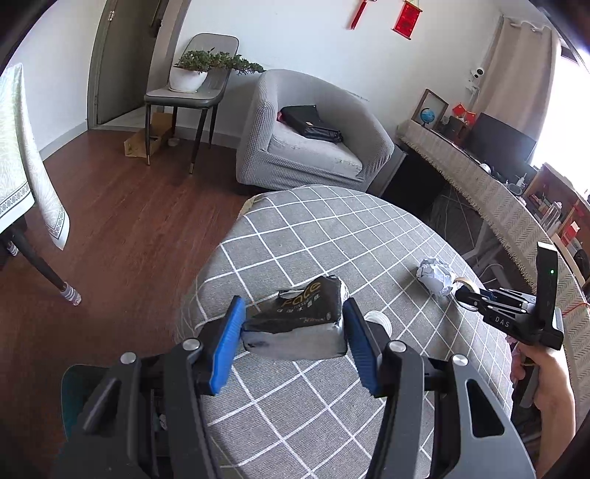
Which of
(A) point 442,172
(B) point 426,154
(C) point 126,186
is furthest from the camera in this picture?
(B) point 426,154

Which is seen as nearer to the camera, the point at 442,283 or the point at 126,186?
the point at 442,283

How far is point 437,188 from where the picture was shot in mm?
1459

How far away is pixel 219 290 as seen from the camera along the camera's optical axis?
0.554 ft

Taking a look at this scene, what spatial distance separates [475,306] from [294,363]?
0.789ft

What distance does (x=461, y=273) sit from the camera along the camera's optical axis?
13.03 inches

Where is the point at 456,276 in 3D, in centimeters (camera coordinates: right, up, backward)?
(28.4, -5.6, -31.7)

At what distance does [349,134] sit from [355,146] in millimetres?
98

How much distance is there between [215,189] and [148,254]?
52.8 centimetres

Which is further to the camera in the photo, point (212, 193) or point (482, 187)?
point (212, 193)

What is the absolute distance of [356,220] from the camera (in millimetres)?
315

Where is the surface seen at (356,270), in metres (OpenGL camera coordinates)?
(0.069, -0.029, -0.239)

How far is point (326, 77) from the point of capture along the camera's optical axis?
1.192 metres

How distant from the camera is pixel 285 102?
1.169 metres

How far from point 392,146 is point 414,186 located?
642 millimetres

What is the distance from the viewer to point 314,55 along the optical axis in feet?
3.555

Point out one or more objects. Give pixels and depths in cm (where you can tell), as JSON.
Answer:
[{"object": "long covered sideboard", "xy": [498, 199]}, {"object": "black tissue pack", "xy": [299, 321], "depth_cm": 10.3}, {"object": "cloth-covered table", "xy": [22, 155]}, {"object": "round checked table", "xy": [332, 236], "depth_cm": 26.9}]

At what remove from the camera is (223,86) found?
1.083m
